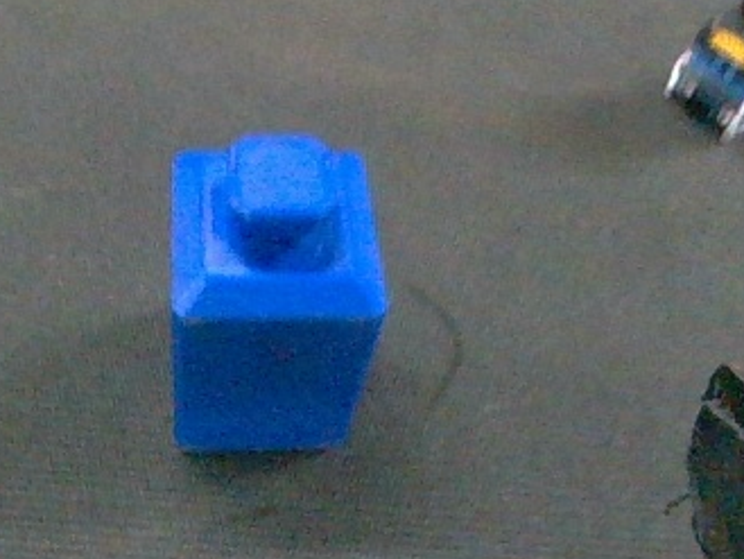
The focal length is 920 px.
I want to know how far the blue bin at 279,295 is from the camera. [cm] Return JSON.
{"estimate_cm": 19.0}

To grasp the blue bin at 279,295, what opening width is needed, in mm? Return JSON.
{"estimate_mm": 44}

